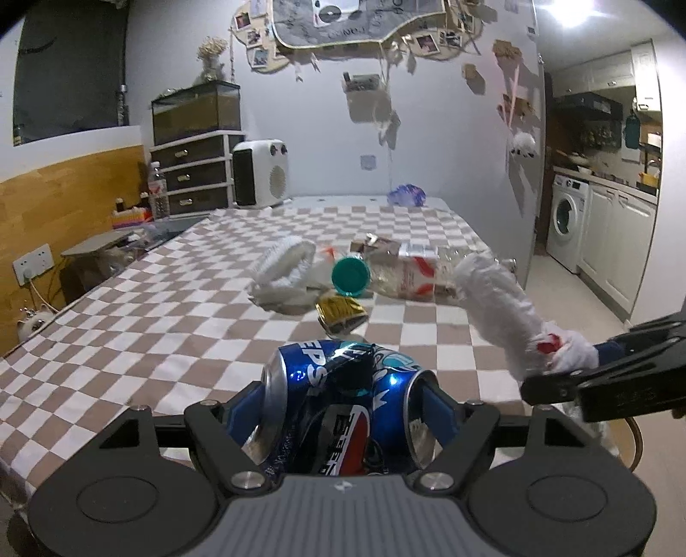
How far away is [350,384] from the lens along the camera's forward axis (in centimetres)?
12.5

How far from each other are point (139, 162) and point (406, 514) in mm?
1607

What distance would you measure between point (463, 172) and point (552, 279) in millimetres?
1718

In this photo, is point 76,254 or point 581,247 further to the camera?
point 581,247

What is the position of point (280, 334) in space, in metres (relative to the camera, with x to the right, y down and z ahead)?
(-0.068, 0.024, 0.345)

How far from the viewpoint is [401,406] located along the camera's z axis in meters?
0.120

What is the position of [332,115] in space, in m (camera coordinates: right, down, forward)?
(-0.037, -0.728, 1.017)

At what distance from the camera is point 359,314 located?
32.2 centimetres

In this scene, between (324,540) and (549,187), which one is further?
(549,187)

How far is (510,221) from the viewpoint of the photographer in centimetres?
109.3

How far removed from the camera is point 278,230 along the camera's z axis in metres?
0.736

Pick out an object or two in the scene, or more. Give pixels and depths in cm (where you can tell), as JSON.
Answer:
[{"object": "gold wrapper", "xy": [341, 315], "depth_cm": 33.3}, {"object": "blue-purple wrapper", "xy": [406, 195], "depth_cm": 86.9}, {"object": "water bottle", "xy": [157, 191]}, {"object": "checkered table", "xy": [172, 309], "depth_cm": 40.9}, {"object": "washing machine", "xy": [566, 223], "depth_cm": 236.7}, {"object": "crushed blue Pepsi can", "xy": [339, 386], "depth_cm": 12.4}]

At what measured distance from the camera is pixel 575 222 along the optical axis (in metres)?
2.168

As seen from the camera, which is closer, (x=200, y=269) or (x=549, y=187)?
(x=200, y=269)

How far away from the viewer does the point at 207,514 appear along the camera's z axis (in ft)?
0.156

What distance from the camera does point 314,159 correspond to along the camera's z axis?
3.665ft

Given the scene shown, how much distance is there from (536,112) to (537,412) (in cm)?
127.9
